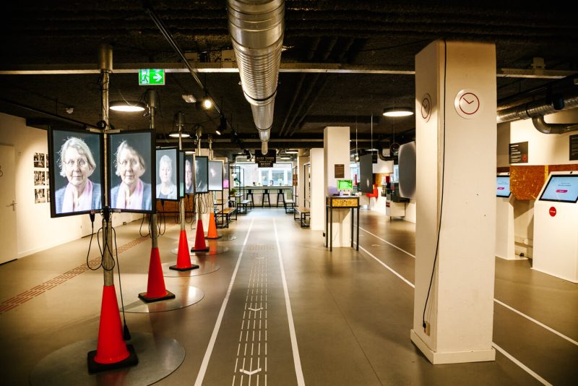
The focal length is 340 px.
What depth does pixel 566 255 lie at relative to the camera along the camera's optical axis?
552 centimetres

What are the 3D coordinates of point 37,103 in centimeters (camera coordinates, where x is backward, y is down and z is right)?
(-738, -195, -544)

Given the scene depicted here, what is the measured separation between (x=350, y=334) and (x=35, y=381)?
281cm

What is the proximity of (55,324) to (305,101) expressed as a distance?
17.4ft

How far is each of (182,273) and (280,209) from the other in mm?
13654

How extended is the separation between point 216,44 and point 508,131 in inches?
246

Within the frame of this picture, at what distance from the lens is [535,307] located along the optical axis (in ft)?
14.2

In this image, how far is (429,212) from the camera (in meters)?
3.14

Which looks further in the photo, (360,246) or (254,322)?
(360,246)

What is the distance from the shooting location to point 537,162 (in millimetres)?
6543

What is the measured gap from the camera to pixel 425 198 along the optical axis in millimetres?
3215

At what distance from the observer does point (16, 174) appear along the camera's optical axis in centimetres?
746

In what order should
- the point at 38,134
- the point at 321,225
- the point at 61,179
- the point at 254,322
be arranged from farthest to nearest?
the point at 321,225
the point at 38,134
the point at 254,322
the point at 61,179

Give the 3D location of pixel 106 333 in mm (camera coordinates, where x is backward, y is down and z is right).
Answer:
(-2957, 1221, -1585)

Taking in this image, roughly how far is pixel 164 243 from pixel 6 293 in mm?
4048

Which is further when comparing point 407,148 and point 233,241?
point 233,241

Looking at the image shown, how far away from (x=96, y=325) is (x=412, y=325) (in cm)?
356

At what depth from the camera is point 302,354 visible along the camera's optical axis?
3.16m

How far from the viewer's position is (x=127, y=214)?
14.0 m

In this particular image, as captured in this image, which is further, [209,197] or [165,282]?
[209,197]

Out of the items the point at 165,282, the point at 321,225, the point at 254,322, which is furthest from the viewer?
the point at 321,225

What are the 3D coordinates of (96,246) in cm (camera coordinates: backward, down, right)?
(-866, 137, -490)

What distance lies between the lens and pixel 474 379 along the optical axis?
276cm
